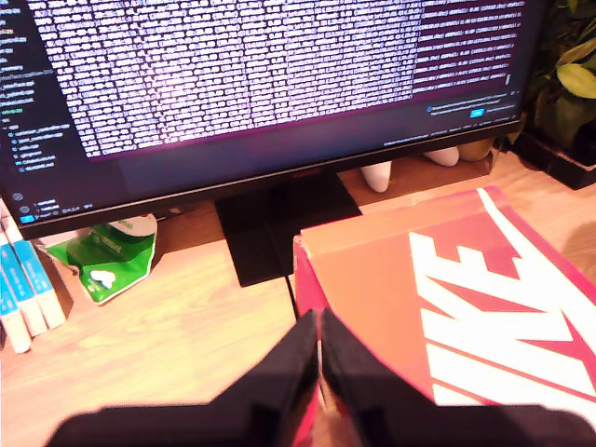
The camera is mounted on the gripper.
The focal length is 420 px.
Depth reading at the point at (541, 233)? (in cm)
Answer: 55.1
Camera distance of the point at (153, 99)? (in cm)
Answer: 35.6
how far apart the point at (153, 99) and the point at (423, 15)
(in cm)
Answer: 25.6
